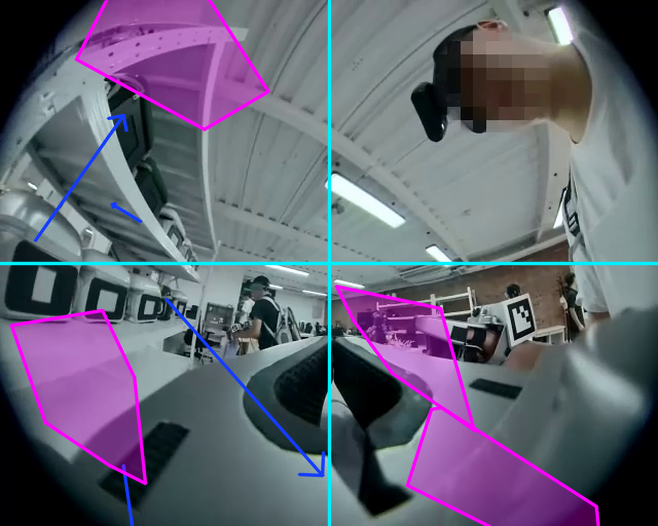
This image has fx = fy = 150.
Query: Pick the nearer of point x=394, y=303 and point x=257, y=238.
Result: point x=257, y=238
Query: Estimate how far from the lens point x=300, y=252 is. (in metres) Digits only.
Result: 3.9
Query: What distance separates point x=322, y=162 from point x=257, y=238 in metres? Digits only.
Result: 2.5
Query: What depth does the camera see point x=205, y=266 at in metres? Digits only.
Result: 4.3
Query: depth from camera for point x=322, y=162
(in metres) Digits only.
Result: 1.6
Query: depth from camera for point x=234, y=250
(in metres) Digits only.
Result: 4.0
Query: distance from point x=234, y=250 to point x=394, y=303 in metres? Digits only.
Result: 5.2
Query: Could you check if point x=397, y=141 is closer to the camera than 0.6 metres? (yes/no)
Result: no
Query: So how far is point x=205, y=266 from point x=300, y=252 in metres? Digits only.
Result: 3.4
